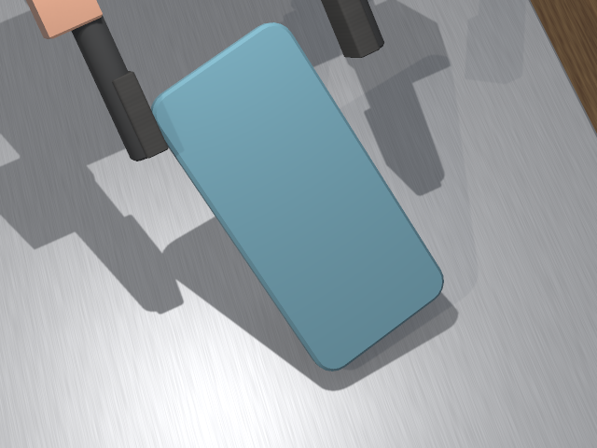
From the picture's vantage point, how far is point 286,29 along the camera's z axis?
57.5 cm

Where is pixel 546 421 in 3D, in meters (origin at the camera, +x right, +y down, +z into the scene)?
(0.113, 0.090, 0.603)

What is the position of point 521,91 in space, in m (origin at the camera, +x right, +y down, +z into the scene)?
(0.119, -0.071, 0.701)

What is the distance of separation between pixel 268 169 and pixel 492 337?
0.139 meters

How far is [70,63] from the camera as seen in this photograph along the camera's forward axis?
0.709 metres

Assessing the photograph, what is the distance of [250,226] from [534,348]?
0.150 meters

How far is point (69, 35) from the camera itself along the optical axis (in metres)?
0.719

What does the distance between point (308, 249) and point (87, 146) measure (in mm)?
154

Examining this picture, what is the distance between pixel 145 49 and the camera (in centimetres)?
71.5

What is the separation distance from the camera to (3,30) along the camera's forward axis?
2.365ft

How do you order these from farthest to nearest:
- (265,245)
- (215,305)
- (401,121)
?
(401,121) → (215,305) → (265,245)

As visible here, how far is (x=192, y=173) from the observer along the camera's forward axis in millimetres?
571

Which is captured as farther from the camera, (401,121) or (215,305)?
(401,121)

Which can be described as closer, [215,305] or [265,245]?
[265,245]

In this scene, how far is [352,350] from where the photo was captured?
0.603m

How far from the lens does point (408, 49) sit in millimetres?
715

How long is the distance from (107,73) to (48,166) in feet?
0.456

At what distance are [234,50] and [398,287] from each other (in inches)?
5.20

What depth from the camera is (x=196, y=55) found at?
71.2cm

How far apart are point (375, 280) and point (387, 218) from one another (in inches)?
1.13

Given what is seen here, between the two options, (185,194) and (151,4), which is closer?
(185,194)

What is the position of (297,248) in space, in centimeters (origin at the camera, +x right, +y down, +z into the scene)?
(-0.1, 1.1, 58.9)

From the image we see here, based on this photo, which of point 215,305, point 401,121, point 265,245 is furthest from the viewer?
point 401,121
